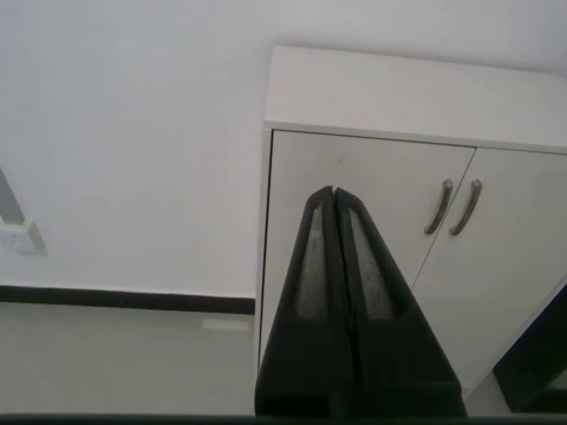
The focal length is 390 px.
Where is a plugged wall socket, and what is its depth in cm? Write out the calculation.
Location: (18, 235)
Edges: (3, 243), (39, 235)
Size in pixels = sqrt((39 - 3)^2 + (243 - 235)^2) = 37 px
True size: about 7.2 cm
Distance from the camera = focal length * true size / size in pixels = 390 * 7.2 / 37 = 75.9 cm
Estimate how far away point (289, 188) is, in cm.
41.8
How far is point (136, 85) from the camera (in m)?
0.596
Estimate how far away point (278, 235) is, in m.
0.465
